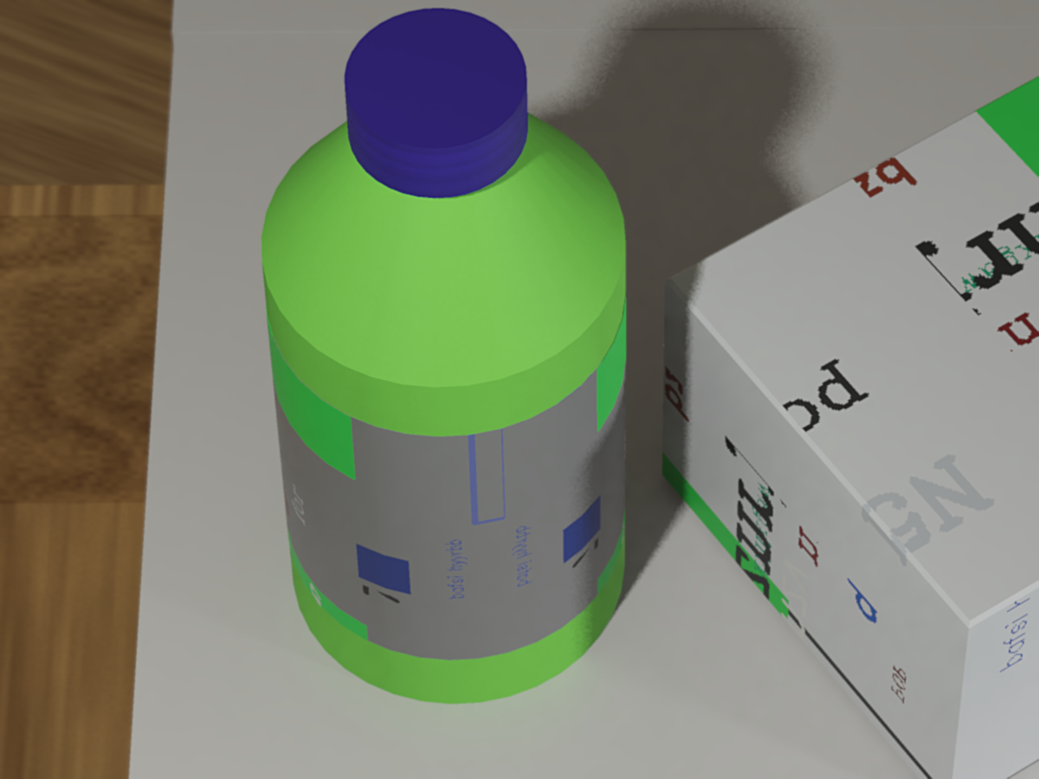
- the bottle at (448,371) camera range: 796 mm.
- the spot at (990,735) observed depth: 847 mm.
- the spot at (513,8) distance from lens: 975 mm.
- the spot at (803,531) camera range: 856 mm.
